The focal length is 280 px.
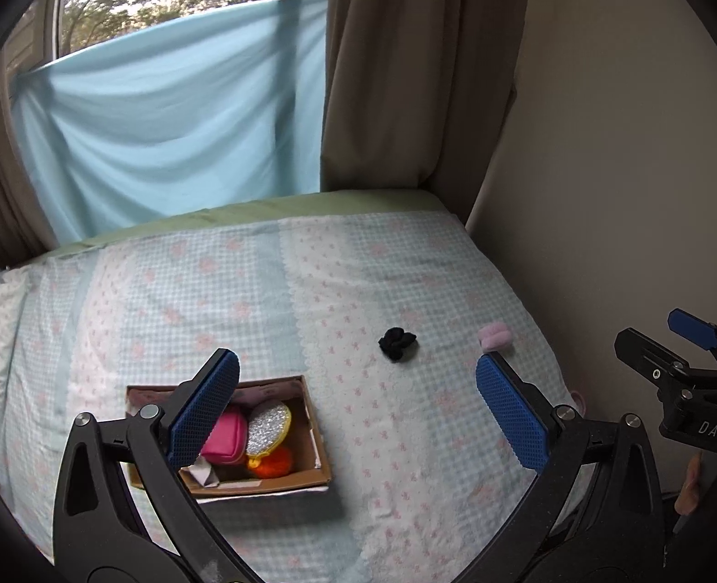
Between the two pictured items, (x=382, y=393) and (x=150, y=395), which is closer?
(x=150, y=395)

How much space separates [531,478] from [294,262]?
0.711 meters

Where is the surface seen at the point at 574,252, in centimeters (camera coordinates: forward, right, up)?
(59.3, 58.4, 9.4)

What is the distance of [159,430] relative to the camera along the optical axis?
6.3 centimetres

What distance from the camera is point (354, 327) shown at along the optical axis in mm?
575

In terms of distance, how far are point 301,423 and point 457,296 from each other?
0.443 m

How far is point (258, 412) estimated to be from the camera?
0.415 metres

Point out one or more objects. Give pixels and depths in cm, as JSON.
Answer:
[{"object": "pink pouch", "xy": [224, 437], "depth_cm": 35.7}, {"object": "checked bedspread", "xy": [276, 289], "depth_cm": 60.7}, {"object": "pink fuzzy scrunchie", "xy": [495, 335], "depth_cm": 53.7}, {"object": "black scrunchie", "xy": [396, 343], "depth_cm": 52.9}, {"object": "cardboard box", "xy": [319, 454], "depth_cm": 34.4}, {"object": "silver glitter purse", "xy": [266, 426], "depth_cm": 38.0}]

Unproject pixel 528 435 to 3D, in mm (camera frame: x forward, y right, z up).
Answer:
(69, 53, -47)

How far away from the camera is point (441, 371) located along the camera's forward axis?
1.745 ft

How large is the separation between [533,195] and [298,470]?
2.945ft

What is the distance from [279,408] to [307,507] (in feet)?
0.594

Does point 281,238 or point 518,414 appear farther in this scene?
point 281,238

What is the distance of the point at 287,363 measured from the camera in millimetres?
515

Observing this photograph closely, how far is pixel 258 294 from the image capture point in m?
0.595

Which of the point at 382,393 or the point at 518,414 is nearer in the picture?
the point at 518,414

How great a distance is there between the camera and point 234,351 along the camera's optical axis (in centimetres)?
51.2

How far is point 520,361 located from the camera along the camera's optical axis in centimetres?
54.6
